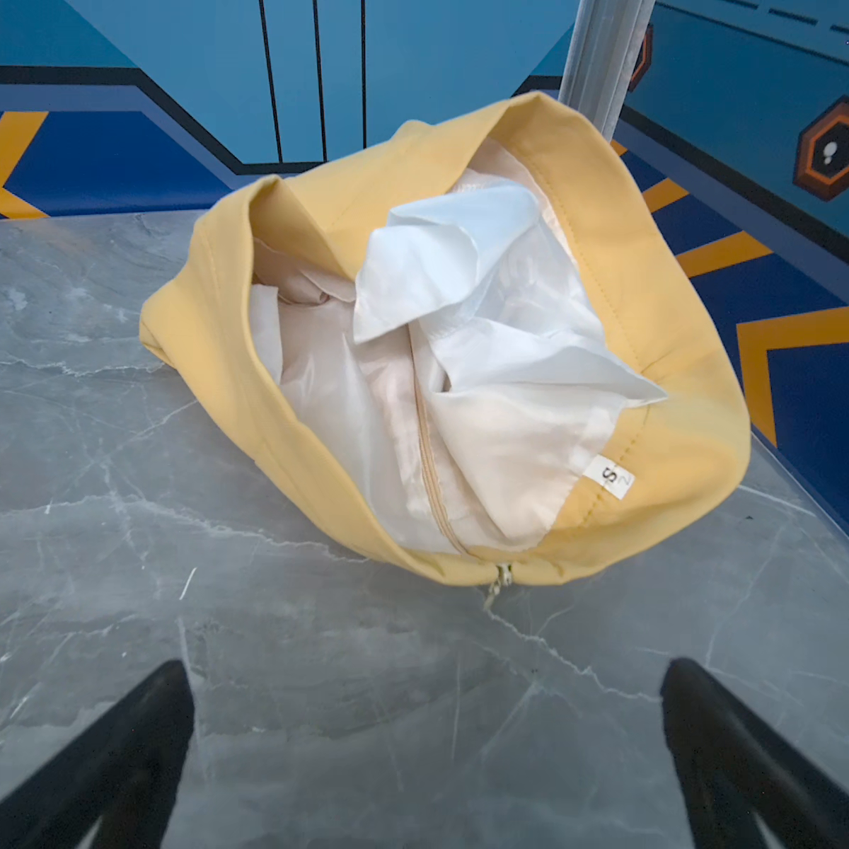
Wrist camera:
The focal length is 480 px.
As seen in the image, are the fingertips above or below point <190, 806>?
The fingertips appear above point <190, 806> in the image.
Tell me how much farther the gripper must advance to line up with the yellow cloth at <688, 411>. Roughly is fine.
Still 0.10 m.
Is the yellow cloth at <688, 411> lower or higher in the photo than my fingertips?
In the photo, the yellow cloth at <688, 411> appears higher than the fingertips.
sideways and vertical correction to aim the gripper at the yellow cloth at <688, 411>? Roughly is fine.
I'd say 0.10 m right and 0.01 m up.
